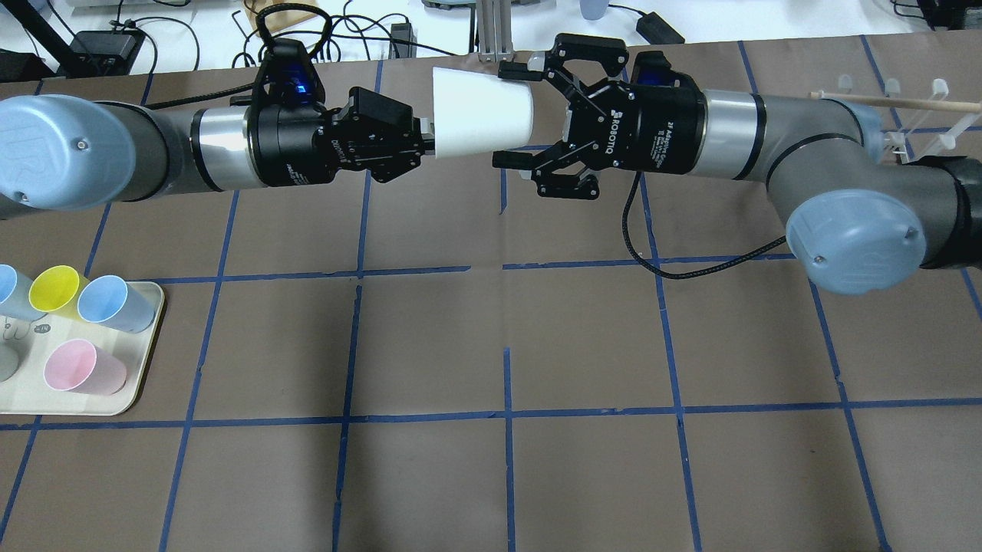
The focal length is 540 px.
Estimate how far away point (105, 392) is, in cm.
81.7
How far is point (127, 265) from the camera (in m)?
0.921
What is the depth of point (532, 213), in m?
0.920
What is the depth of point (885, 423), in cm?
75.2
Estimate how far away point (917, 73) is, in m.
0.999
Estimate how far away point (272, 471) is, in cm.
76.9
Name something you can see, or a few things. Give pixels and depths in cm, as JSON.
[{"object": "grey plastic cup", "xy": [11, 352], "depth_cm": 85.2}, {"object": "aluminium frame post", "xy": [494, 17], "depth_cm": 97.4}, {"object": "cream white plastic cup", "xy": [11, 351], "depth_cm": 85.2}, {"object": "blue cup on desk", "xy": [589, 9], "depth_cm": 119.1}, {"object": "black power adapter", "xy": [650, 25], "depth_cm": 116.8}, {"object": "pink plastic cup", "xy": [77, 364], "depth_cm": 81.1}]
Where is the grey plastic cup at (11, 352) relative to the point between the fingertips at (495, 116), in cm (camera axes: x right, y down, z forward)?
-76.9, 26.6, 36.9
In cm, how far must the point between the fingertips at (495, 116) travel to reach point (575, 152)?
7.9
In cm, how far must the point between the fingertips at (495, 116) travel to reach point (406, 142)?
8.5
